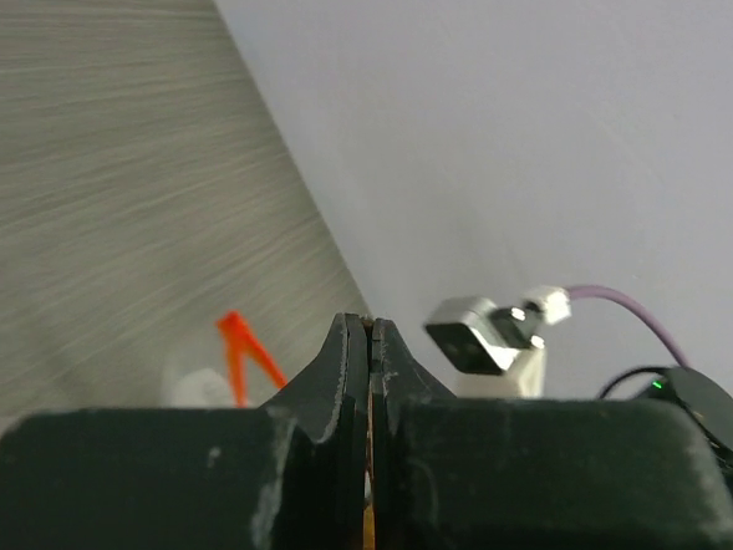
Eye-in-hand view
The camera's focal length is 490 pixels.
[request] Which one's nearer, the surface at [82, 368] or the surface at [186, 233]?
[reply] surface at [82, 368]
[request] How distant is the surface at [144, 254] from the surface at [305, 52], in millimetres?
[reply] 334
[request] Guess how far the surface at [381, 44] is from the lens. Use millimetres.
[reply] 552
